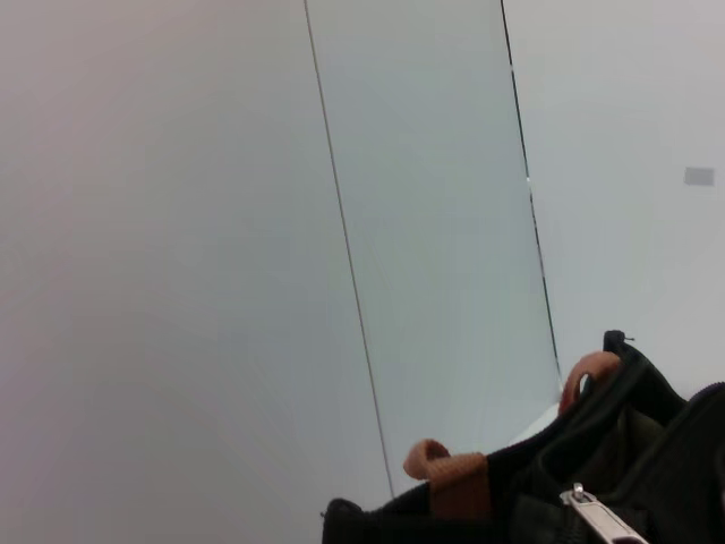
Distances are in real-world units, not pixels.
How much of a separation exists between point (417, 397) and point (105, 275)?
1.109 feet

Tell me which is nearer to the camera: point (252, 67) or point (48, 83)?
point (48, 83)

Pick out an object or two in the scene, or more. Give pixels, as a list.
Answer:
- zipper (600, 515)

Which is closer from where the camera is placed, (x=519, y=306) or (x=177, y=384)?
(x=177, y=384)

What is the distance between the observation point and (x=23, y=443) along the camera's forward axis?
0.36 meters

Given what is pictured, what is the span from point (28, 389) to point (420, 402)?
0.38 metres

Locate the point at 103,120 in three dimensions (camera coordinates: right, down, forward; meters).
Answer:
(-0.145, -0.090, 0.403)

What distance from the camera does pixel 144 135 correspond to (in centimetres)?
42.4

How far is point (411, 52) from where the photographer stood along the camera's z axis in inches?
26.56

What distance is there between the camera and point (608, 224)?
84.1 centimetres

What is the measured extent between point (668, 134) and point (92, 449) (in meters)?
0.69

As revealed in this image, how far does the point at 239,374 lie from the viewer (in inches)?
18.62

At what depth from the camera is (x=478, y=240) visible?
30.00 inches

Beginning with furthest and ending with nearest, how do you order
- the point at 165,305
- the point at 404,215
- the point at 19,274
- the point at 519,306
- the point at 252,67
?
the point at 519,306 > the point at 404,215 > the point at 252,67 > the point at 165,305 > the point at 19,274

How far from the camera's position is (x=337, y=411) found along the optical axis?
55.2cm

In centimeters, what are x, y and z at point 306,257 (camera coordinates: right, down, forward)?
(-3.8, -1.3, 53.4)

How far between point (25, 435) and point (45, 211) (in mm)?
118

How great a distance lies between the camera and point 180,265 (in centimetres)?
43.9
